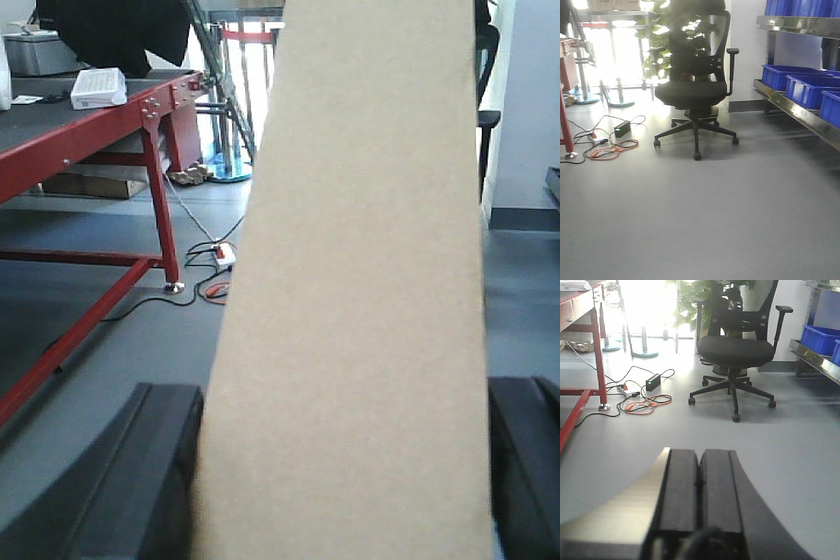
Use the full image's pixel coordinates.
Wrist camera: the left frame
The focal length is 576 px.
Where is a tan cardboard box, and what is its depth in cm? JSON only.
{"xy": [357, 293], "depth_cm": 9.8}
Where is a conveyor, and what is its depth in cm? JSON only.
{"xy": [30, 133], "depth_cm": 150.1}
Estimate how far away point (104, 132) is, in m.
1.74
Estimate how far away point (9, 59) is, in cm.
231.2
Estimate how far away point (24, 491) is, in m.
1.45
